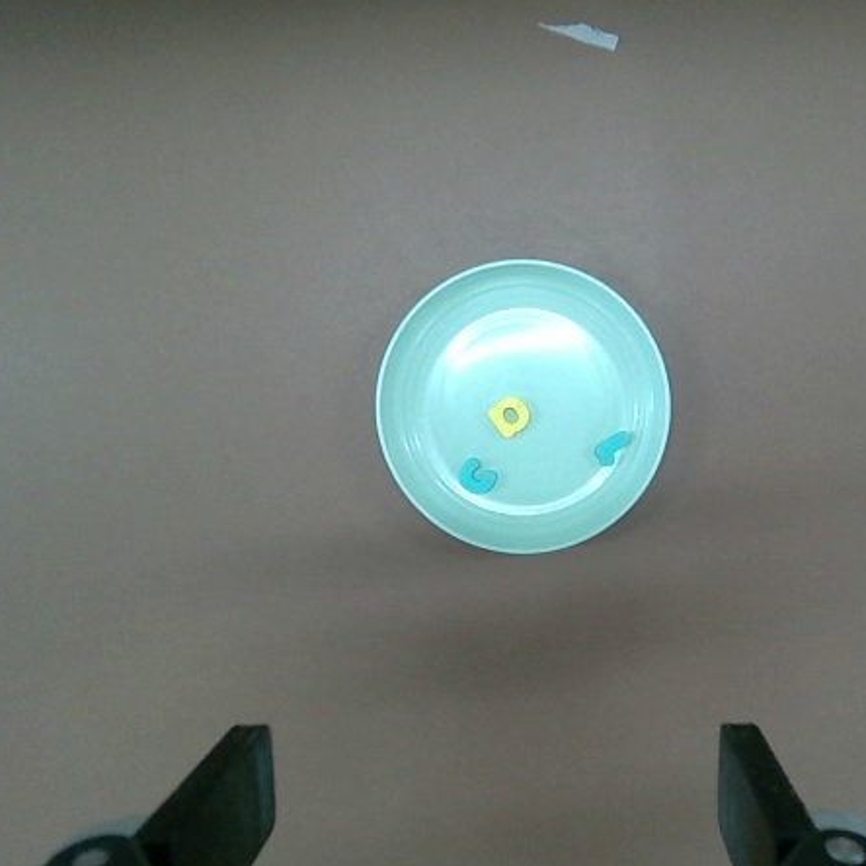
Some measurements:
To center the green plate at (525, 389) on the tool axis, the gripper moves 0.5 cm left and 7.6 cm up.
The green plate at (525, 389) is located 38.0 cm from the end effector's fingertips.
